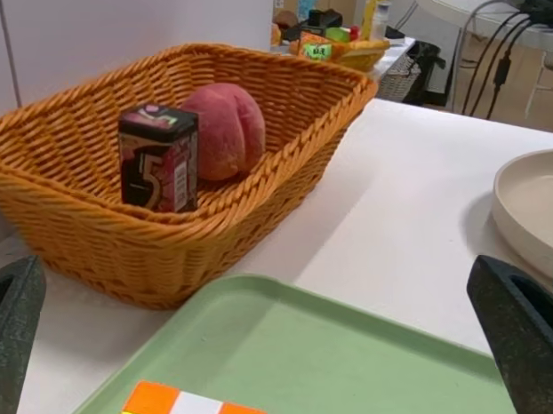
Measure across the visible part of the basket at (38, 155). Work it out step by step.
True size ~ 26.8 cm
Opposite edges: (23, 237), (371, 98)
Apparent size = sqrt((371 - 23)**2 + (237 - 98)**2) = 375 px
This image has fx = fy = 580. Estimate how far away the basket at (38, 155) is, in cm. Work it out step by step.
Distance from the camera = focal length * true size / apparent size = 580 * 26.8 / 375 = 41.5 cm
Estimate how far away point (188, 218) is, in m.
0.287
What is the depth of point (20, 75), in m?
0.398
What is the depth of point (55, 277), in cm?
39.9
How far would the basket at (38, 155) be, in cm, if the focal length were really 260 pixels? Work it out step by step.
Distance from the camera = focal length * true size / apparent size = 260 * 26.8 / 375 = 18.6 cm
